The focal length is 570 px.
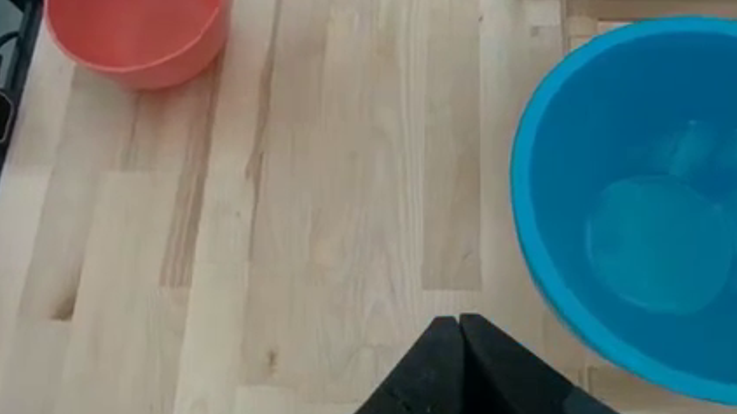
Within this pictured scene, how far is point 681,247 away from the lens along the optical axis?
0.837 feet

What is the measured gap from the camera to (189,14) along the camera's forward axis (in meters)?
0.545

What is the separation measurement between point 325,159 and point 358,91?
0.237ft

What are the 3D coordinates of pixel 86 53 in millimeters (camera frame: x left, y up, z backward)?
(238, 129, -495)

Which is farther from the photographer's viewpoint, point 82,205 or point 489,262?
point 82,205

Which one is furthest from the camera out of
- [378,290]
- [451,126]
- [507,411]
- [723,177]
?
[451,126]

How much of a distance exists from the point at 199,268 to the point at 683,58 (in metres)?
0.376

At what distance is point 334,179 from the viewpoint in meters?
0.487

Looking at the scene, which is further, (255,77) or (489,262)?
(255,77)

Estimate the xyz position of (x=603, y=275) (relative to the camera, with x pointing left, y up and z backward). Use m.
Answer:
(-0.109, -0.032, -0.254)

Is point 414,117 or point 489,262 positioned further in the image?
point 414,117

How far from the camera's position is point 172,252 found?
475mm

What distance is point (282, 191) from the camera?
48.6 cm

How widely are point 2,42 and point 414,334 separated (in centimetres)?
46.8

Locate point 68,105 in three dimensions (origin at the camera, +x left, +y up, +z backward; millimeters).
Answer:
(273, 92, -534)

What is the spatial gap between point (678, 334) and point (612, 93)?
0.107m

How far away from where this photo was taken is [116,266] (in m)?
0.475

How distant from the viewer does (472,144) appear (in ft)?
1.602

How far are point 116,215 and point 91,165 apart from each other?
5.6 centimetres

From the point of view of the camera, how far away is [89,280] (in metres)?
0.472

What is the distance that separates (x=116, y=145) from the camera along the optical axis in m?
0.515

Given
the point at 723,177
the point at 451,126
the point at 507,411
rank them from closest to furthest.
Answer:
the point at 507,411
the point at 723,177
the point at 451,126

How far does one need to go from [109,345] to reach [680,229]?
0.415 m
